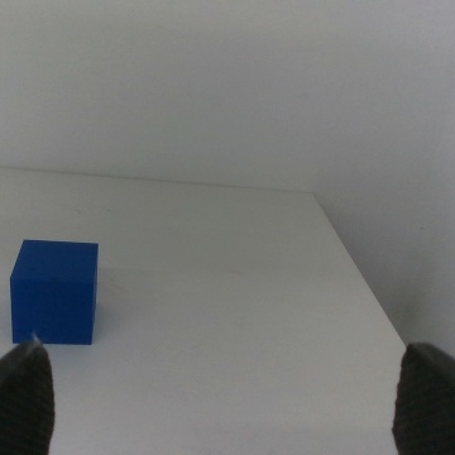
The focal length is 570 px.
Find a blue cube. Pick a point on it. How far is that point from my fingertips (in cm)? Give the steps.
Where the fingertips would meet: at (225, 384), depth ≈ 11.9 cm
Blue cube: at (56, 291), depth ≈ 36.3 cm
Forward = object depth - fingertip depth = 36.3 - 11.9 = 24.4 cm
Right of the fingertips ≈ -9.2 cm
Down from the fingertips ≈ 0.7 cm
Straight-line distance = √(forward² + right² + down²) = √(24.4² + (-9.2)² + 0.7²) = 26.1 cm
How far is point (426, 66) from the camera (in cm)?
60.8
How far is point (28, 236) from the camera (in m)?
0.51
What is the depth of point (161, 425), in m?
0.33
